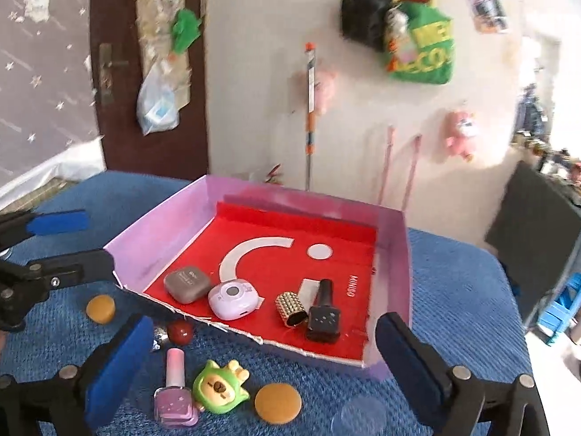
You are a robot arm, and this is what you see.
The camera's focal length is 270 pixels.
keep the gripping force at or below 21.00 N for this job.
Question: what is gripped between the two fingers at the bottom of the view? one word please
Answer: nothing

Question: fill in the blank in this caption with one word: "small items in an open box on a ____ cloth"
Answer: blue

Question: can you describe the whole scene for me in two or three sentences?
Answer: an open pink-purple box with a red inside sits on a blue cloth-covered surface, holding a few small items like a black bottle and a gold studded tube. more little things, including a green frog-like toy and a pink-capped bottle, lie in front of it, with black gripper fingers around the edges. behind is a pale wall with bags and a pink plush toy hanging up, and a dark brown door.

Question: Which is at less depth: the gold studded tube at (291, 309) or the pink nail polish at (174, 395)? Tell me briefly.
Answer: That would be the pink nail polish.

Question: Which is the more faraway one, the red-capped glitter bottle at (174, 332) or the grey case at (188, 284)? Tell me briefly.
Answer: My answer is the grey case.

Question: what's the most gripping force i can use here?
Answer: 21.00 N

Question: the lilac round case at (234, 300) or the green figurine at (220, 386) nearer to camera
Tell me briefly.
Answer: The green figurine, I think.

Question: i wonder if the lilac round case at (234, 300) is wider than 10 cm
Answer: Nope.

